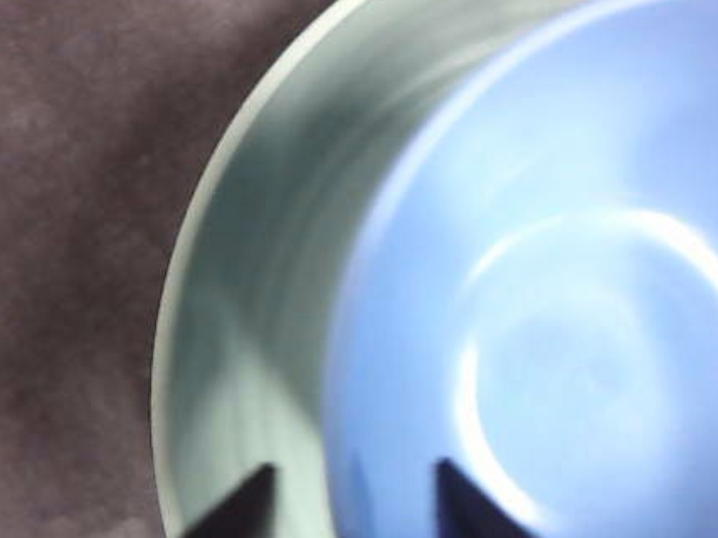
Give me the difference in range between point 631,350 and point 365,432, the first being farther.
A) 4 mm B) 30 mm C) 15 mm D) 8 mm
B
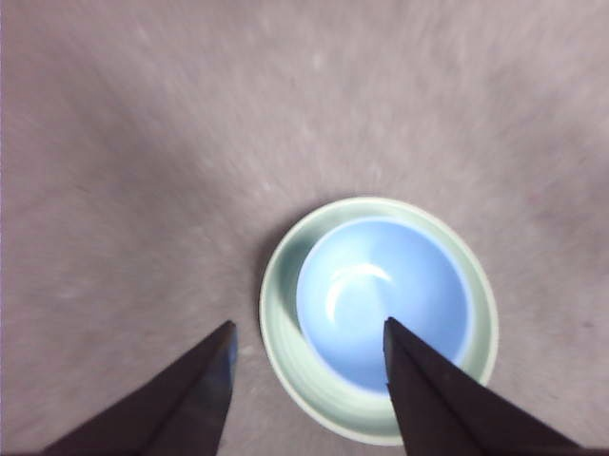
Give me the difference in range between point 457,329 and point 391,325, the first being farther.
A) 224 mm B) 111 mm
A
